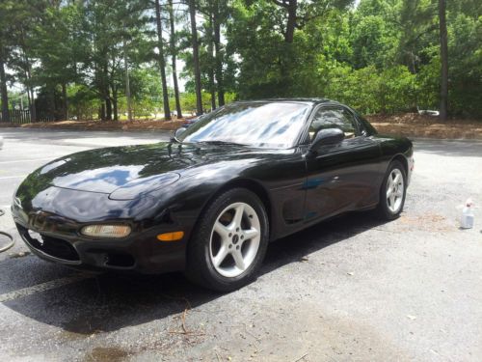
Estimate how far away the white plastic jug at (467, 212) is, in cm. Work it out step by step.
Edges: (467, 199), (467, 229)
Actual span ~ 31.0 cm
Apparent span = 229 - 199 = 30 px
Focal length ~ 460 px
Distance = focal length * actual span / apparent span = 460 * 31.0 / 30 = 475.3 cm
